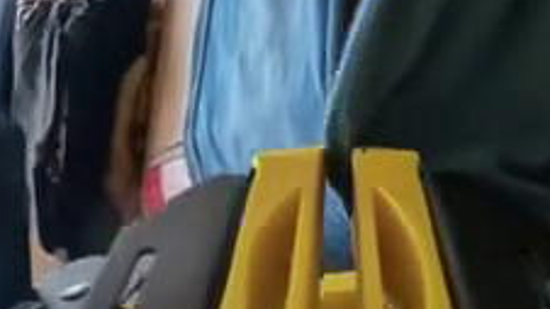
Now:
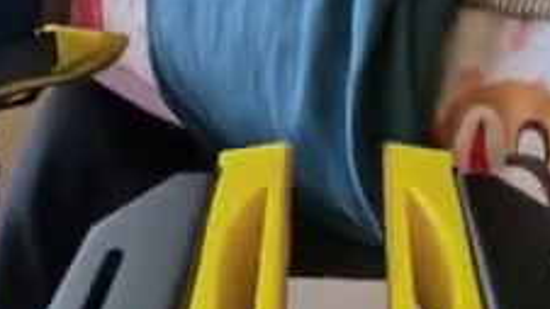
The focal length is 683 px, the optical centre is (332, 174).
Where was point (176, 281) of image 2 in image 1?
moved
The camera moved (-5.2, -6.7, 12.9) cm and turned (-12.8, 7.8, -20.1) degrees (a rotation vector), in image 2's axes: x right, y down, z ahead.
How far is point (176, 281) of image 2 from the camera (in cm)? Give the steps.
Same point in image 1: it moved, so can't triangulate
Depth by eye ≈ 9.0 cm
